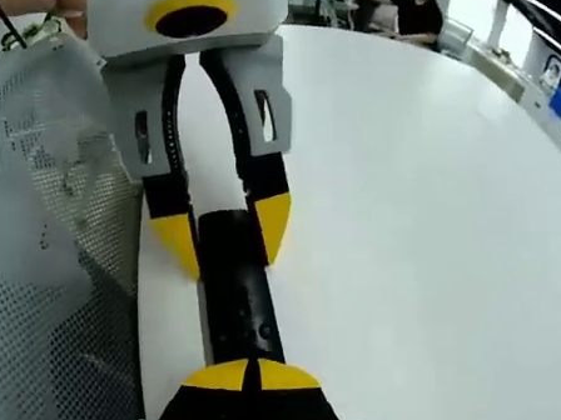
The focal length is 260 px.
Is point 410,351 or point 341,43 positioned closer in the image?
point 410,351

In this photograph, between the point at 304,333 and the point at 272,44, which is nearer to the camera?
the point at 272,44

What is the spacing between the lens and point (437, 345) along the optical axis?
13.7 centimetres

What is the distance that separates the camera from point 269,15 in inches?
3.25

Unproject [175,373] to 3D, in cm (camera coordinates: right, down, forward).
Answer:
(-5.5, 8.9, 11.6)

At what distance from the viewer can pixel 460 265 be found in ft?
0.582

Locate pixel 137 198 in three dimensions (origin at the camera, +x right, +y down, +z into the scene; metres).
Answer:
(-0.116, -0.011, 0.193)

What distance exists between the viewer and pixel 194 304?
5.66 inches

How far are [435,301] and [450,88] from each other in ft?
1.726

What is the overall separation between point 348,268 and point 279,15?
15.0cm

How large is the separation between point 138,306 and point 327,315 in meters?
0.117

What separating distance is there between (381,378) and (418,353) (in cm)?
3.2

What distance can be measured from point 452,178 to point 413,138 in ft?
0.222

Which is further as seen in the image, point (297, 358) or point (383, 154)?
point (383, 154)

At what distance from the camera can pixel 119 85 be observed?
98 millimetres

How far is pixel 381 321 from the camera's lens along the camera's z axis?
0.147m

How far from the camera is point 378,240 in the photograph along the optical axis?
185 mm

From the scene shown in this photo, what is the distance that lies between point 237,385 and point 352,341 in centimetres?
8.9

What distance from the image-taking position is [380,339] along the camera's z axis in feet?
0.459

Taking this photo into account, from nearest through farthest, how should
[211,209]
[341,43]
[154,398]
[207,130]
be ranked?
[154,398], [211,209], [207,130], [341,43]

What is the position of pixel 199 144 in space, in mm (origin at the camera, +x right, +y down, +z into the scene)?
(-75, -63, 236)

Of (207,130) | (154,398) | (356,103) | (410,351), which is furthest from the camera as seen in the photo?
(356,103)

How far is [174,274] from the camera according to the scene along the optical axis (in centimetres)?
15.4
